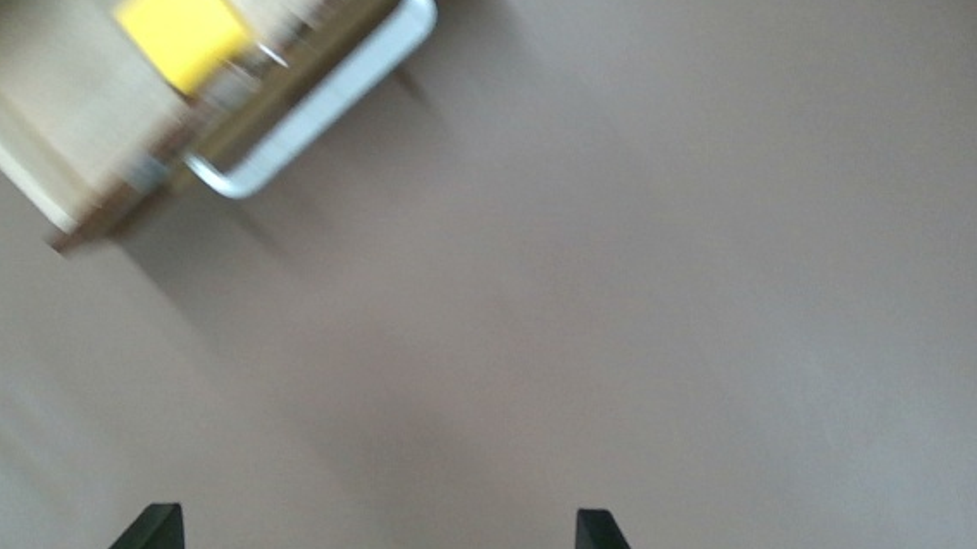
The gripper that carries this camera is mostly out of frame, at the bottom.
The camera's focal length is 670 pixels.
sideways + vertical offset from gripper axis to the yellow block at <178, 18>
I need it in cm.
12.1 cm to the left, 17.8 cm up
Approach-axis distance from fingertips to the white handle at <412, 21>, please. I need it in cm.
22.8 cm
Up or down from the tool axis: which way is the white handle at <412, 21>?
up
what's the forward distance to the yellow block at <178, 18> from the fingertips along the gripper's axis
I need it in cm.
21.2 cm
